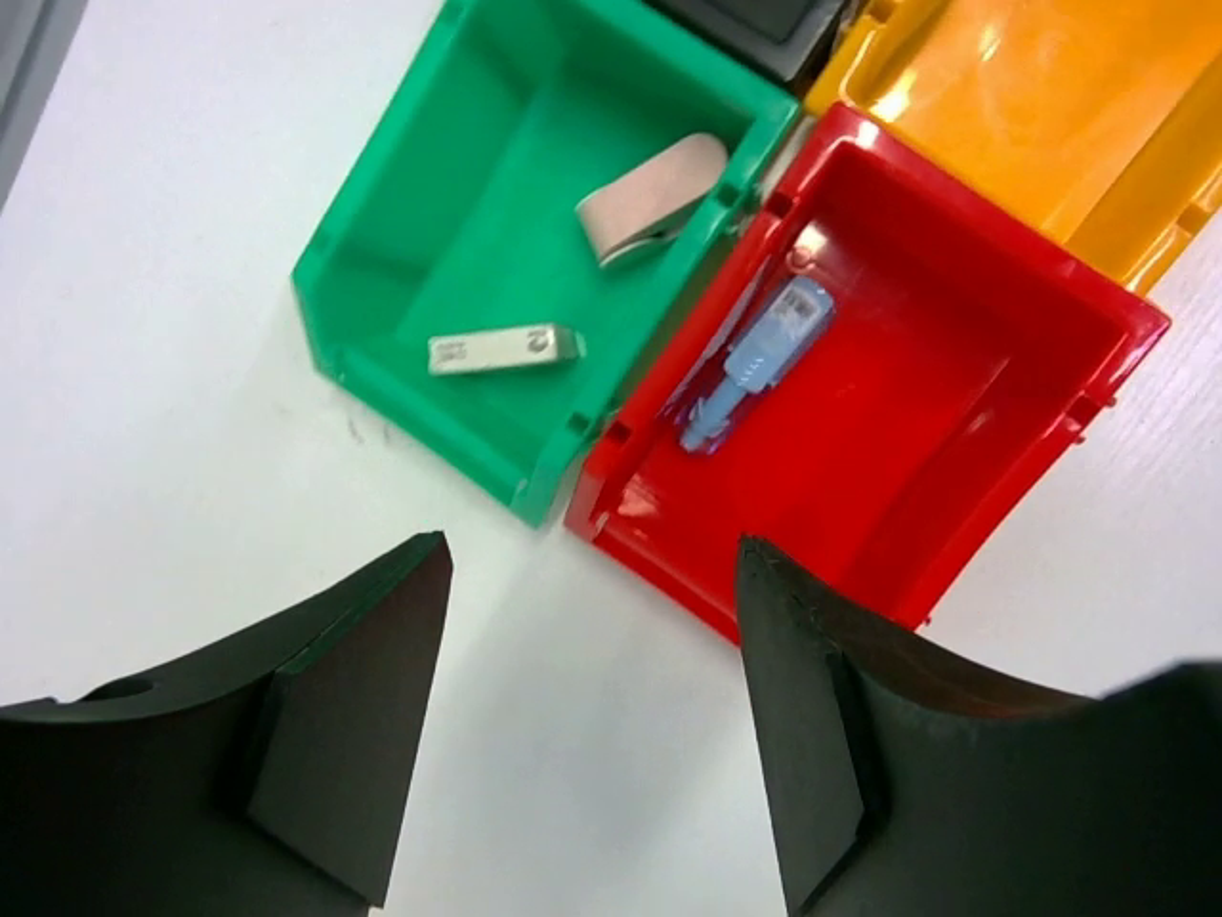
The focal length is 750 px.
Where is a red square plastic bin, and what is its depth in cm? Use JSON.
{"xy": [978, 344], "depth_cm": 29.5}
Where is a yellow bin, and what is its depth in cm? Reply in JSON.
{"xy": [1075, 109], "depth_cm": 28.5}
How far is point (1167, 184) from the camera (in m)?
0.230
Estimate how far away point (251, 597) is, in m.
0.371
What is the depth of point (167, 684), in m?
0.075
